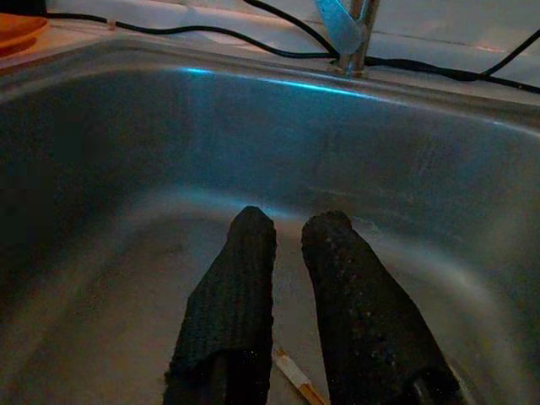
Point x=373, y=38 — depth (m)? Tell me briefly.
Point x=373, y=38 appears at a camera distance of 0.37 meters.
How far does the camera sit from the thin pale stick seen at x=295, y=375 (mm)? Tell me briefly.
From the lens, the thin pale stick seen at x=295, y=375 is about 279 millimeters away.
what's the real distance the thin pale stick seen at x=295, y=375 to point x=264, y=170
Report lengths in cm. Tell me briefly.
Going straight from the thin pale stick seen at x=295, y=375 to point x=264, y=170 covers 20 centimeters.
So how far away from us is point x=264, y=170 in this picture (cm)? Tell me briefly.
The depth of point x=264, y=170 is 38 centimeters.
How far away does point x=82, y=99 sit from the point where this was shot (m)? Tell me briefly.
Looking through the camera, point x=82, y=99 is about 0.29 meters away.
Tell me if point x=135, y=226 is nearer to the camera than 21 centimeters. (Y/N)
N.
